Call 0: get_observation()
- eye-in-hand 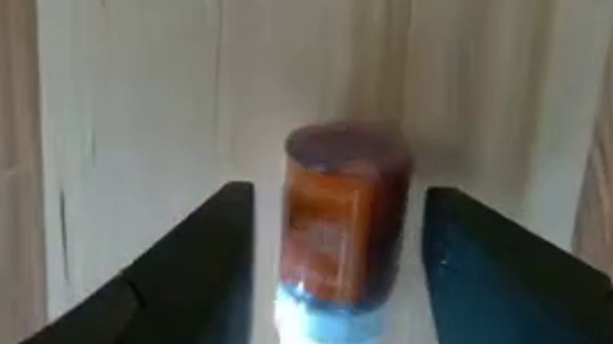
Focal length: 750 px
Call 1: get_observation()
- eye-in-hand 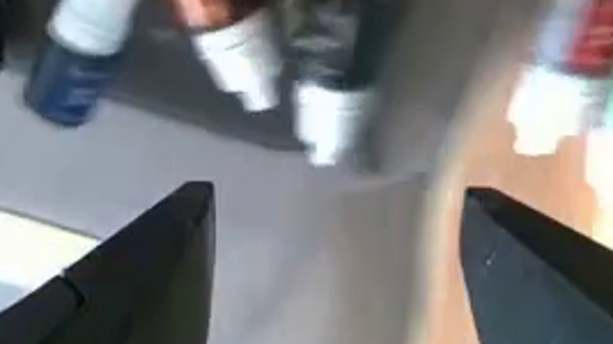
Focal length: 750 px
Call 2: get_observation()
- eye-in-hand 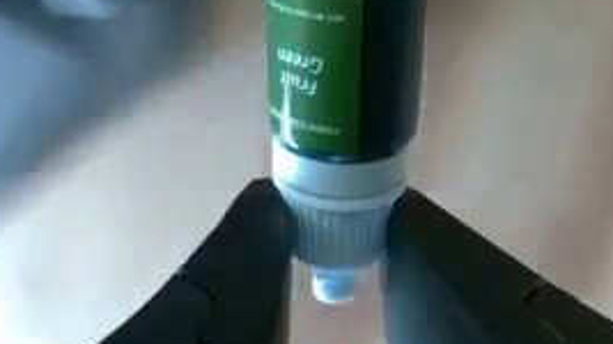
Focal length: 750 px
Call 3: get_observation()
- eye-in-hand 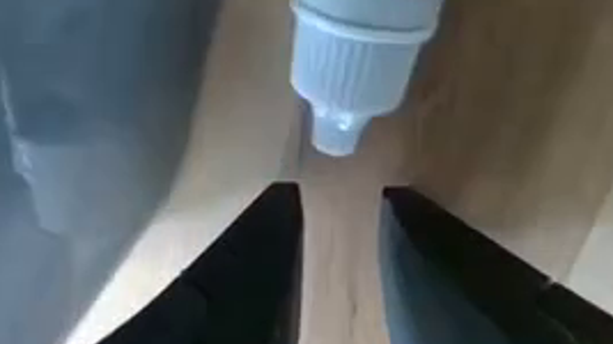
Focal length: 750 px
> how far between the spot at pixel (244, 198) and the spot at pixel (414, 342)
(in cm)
about 4.1 cm
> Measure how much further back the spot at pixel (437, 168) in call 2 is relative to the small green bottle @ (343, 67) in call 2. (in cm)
about 10.0 cm
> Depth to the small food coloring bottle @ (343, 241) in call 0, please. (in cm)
about 10.5 cm
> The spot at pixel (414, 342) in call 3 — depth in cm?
about 9.1 cm
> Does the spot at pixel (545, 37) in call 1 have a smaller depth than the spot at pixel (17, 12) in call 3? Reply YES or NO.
NO
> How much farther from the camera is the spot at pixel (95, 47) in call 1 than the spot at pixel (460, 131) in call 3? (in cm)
6.9 cm
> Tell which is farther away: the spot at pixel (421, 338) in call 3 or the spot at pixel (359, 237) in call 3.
the spot at pixel (359, 237) in call 3
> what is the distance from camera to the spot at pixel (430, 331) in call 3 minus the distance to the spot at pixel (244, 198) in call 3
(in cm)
about -3.6 cm
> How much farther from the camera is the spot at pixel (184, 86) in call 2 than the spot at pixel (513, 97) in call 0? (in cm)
8.7 cm
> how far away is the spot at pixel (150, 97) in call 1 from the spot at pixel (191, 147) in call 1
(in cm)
about 1.9 cm
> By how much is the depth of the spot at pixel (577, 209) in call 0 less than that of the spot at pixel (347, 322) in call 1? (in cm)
11.7 cm
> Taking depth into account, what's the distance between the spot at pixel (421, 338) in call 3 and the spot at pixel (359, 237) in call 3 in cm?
about 3.0 cm
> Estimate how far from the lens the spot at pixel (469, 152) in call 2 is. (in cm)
about 17.7 cm
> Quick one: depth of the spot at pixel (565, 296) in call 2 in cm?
about 7.4 cm
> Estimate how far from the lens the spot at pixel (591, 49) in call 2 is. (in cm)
about 15.8 cm
